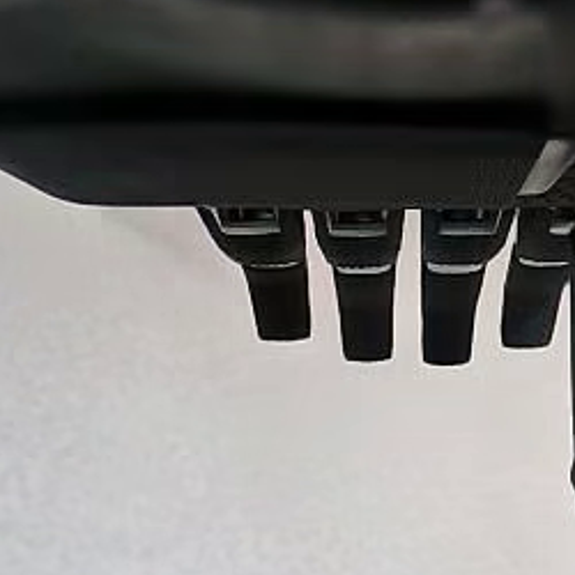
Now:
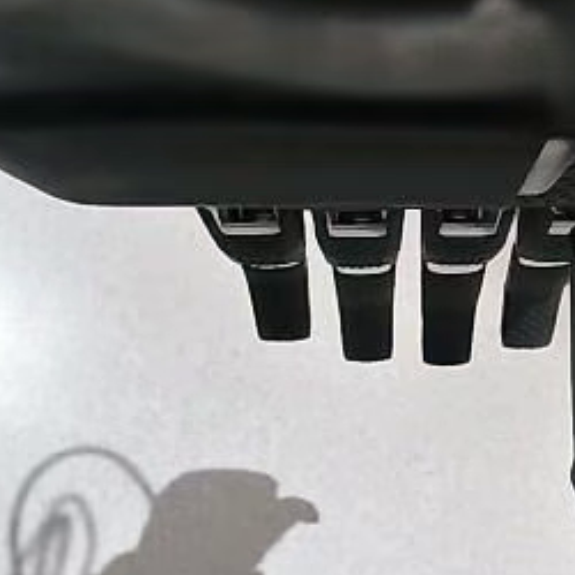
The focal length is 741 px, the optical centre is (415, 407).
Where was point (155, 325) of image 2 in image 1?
out of view
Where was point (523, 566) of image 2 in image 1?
[292, 505]
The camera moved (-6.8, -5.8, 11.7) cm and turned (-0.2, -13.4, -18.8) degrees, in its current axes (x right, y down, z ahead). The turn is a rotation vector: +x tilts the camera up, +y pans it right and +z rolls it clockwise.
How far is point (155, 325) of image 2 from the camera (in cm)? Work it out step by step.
Match in image 1: out of view, so can't triangulate
Estimated depth ≈ 59.8 cm
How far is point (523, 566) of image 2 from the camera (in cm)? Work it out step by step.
Match in image 1: (292, 505)
Lens distortion: small
With the camera's turn undone = (292, 505) rotated by (0.2, 13.4, 18.8) degrees = (439, 485)
Shift in x = 439 - 523 = -84 px
Pixels from centre = 439 - 415 = 24 px
Depth = (focal length × move right - pixels from centre × move ahead) / shift = (741 × (-6.8) - 24 × 11.7) / (-84) = (-5038.8 - 280.8) / (-84) = -5319.6 / (-84) = 63.3 cm
